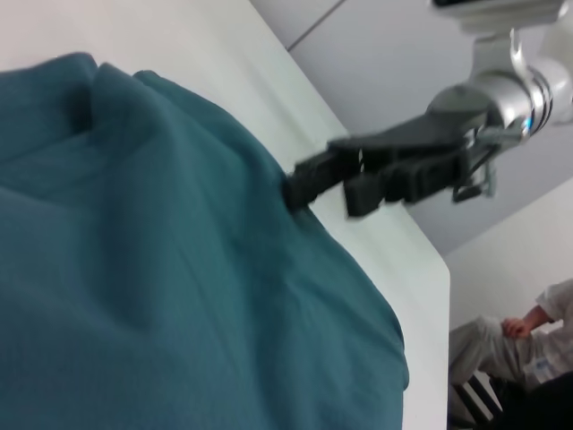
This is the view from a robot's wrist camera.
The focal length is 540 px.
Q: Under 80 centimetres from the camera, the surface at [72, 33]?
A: Yes.
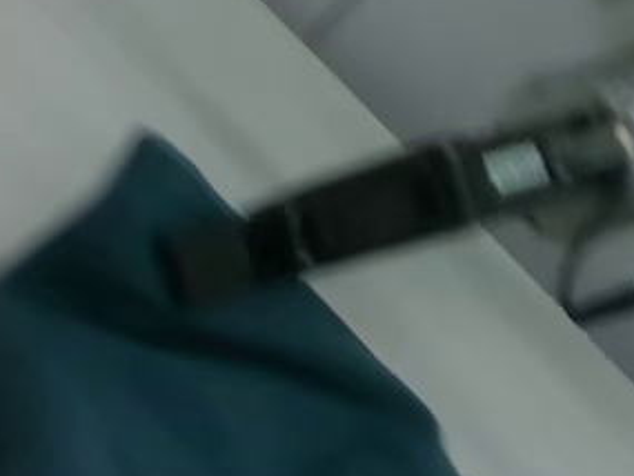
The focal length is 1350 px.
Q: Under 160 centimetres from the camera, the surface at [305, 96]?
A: Yes.
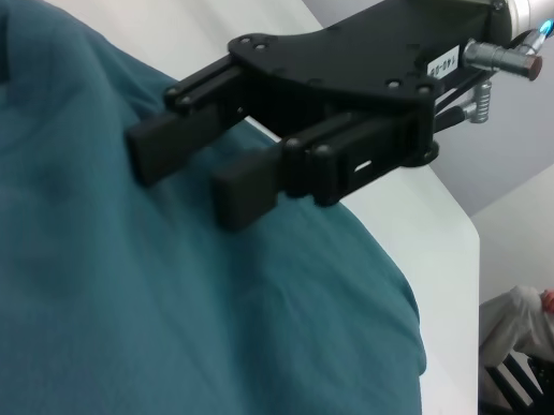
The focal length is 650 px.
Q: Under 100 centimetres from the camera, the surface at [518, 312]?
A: No.
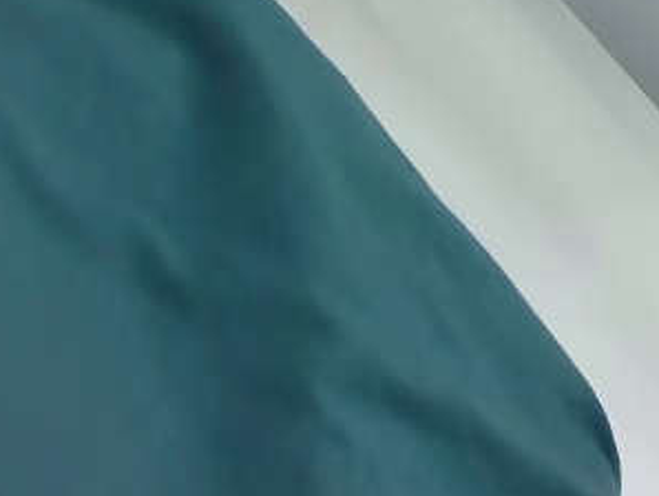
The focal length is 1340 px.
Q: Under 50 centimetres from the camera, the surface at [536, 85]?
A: No.
